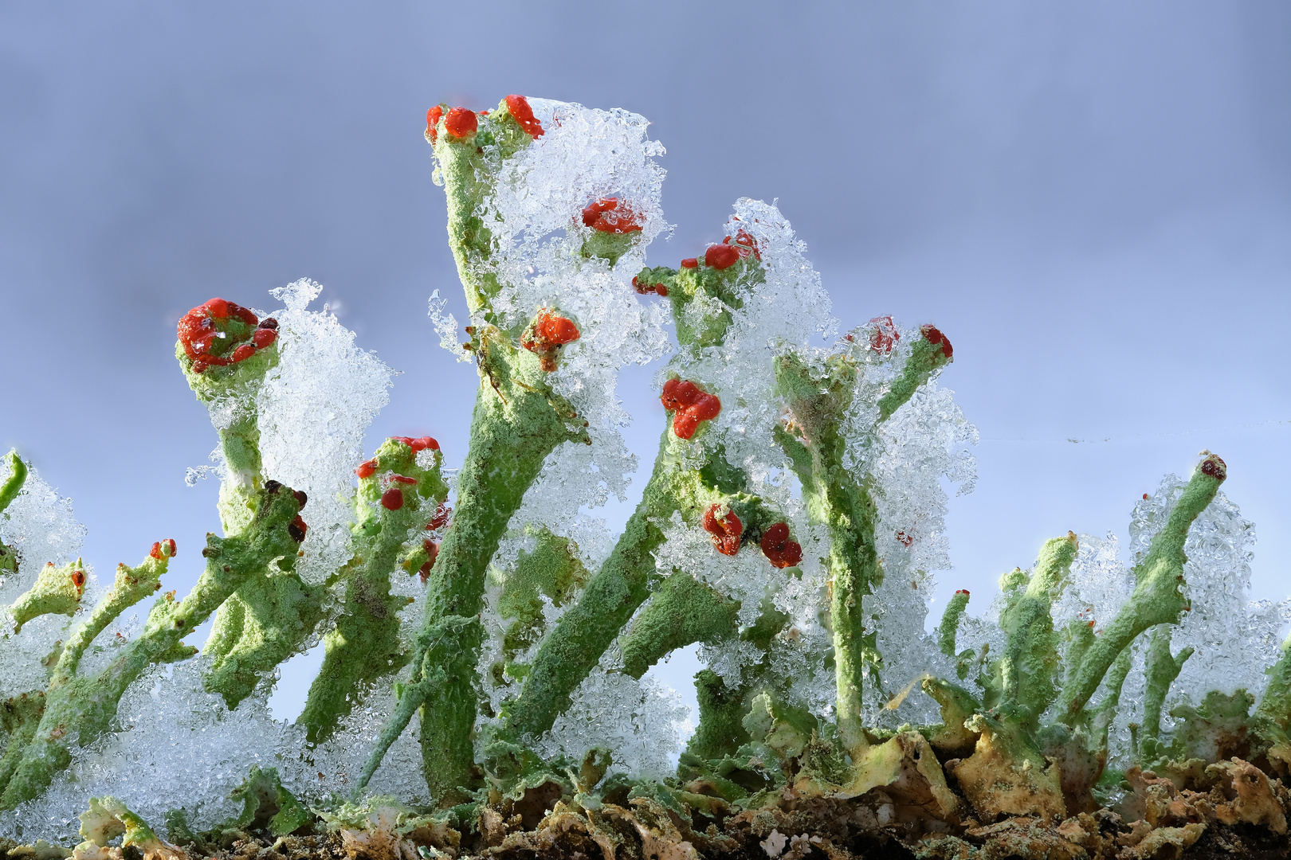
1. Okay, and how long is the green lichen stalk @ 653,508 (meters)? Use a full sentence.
The maximum extent of the green lichen stalk @ 653,508 is roughly 0.015 m.
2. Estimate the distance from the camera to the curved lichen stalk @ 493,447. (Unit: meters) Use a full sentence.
The photo places the curved lichen stalk @ 493,447 at a depth of 0.038 m.
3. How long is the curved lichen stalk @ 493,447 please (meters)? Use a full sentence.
Judging from the image, the curved lichen stalk @ 493,447 is about 0.020 m long.
